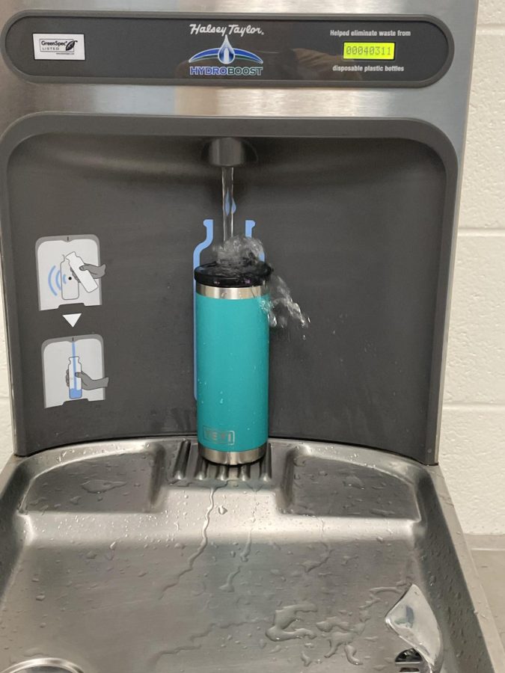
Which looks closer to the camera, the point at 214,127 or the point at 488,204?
the point at 214,127

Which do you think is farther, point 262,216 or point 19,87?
point 262,216

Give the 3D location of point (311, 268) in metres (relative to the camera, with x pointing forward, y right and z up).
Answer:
(0.86, 0.06, 0.07)

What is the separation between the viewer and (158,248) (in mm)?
861

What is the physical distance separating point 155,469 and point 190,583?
162 mm

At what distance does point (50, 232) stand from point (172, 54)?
23cm

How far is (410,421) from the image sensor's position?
863 mm

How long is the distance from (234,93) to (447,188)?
8.8 inches

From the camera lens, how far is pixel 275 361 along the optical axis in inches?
35.2

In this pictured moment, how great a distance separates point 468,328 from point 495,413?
0.11 m

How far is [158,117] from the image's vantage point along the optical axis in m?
0.72

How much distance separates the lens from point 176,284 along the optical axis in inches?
34.4

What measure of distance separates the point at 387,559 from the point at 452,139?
40 centimetres

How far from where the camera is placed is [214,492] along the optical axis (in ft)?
2.74

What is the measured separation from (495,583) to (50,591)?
0.51 meters

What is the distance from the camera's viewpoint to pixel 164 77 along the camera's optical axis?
2.33ft

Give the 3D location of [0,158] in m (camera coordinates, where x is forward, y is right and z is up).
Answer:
(0.76, -0.24, 0.17)

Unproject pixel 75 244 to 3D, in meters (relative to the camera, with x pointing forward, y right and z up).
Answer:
(0.83, -0.18, 0.10)

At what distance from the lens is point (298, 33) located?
0.70 m

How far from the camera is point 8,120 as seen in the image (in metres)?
0.73
